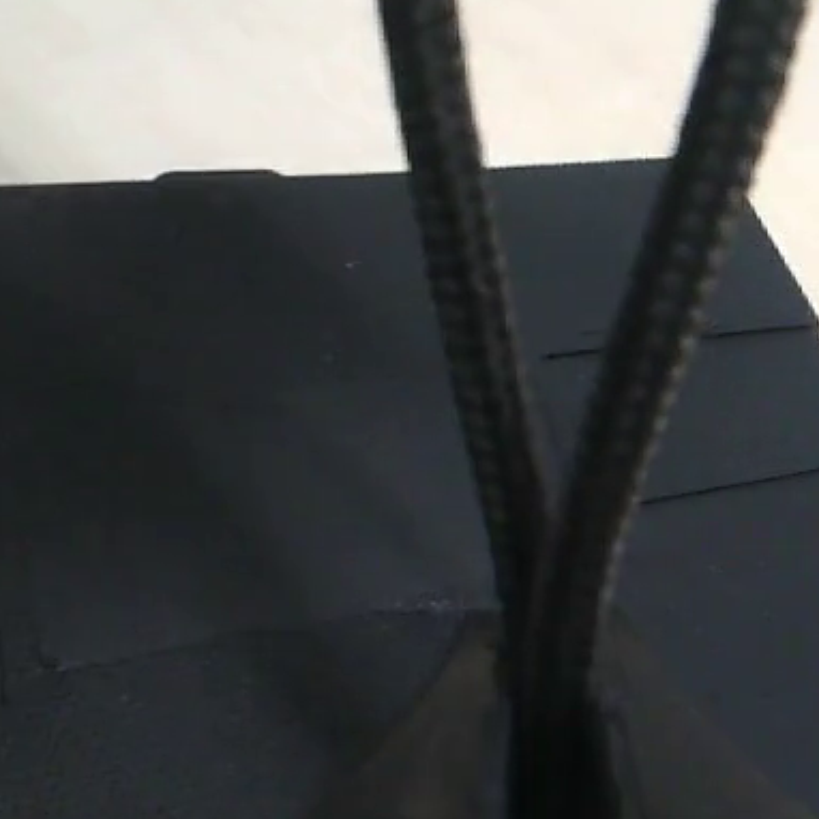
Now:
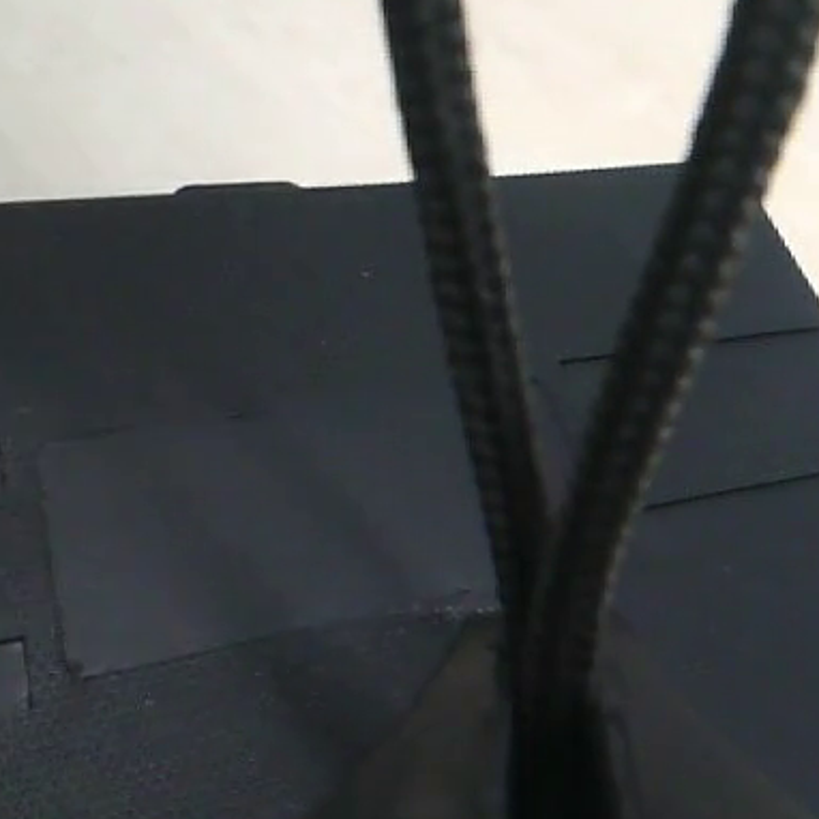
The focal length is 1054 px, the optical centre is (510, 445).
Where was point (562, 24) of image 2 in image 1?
[550, 19]
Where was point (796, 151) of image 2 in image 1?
[780, 145]
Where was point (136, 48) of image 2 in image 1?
[117, 36]
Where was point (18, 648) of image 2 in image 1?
out of view
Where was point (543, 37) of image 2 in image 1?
[530, 31]
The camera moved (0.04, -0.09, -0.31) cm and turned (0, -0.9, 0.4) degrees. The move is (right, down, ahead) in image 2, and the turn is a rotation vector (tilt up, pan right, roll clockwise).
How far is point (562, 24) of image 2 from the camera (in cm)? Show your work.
In image 1: (550, 19)
Lens distortion: small
Corrected for the turn = (550, 19) rotated by (0, 0.9, -0.4) degrees = (564, 18)
Parallax in y = 18 − 24 = -6 px, too small to triangulate
Depth by eye ≈ 40.1 cm
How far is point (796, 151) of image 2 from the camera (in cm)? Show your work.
In image 1: (780, 145)
Lens distortion: small
Corrected for the turn = (780, 145) rotated by (0, 0.9, -0.4) degrees = (796, 142)
Parallax in y = 142 − 151 = -9 px, too small to triangulate
Depth by eye ≈ 38.7 cm
